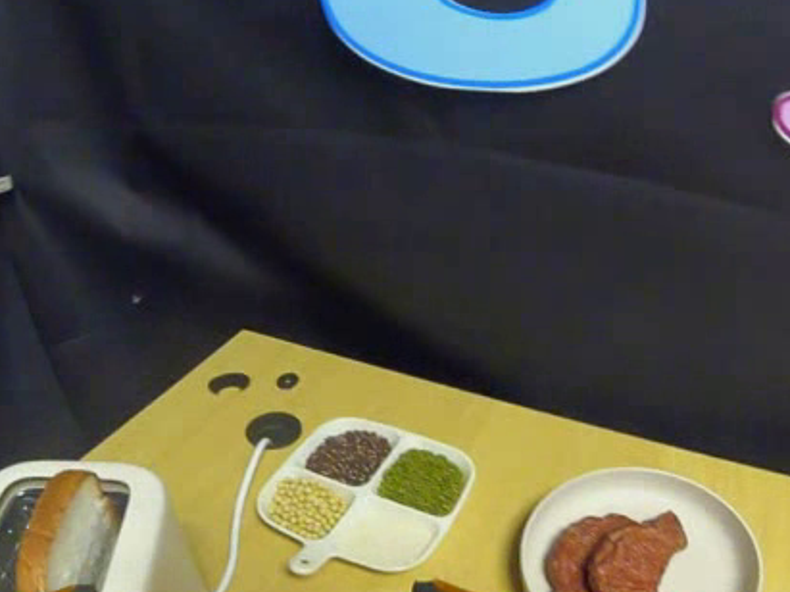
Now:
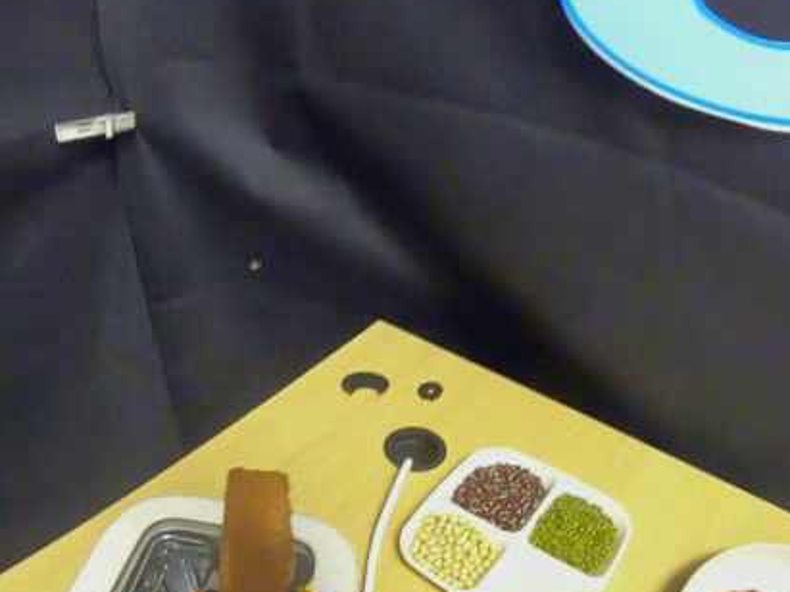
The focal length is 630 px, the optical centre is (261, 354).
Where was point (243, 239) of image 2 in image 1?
[120, 276]
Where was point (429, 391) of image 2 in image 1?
[286, 381]
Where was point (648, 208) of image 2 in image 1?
[444, 187]
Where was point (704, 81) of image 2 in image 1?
[457, 62]
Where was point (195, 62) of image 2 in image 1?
[54, 122]
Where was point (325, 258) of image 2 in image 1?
[192, 283]
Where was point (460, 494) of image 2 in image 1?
[312, 461]
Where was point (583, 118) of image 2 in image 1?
[371, 119]
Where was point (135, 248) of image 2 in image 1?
[28, 296]
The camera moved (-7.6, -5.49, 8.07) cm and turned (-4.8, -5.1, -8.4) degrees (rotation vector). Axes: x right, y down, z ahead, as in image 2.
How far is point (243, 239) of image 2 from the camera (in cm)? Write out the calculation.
Same point in image 1: (120, 276)
Lens distortion: too large to triangulate
Estimated depth ≈ 82.5 cm
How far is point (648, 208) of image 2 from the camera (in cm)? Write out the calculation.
Same point in image 1: (444, 187)
Lens distortion: too large to triangulate
Estimated depth ≈ 44.6 cm
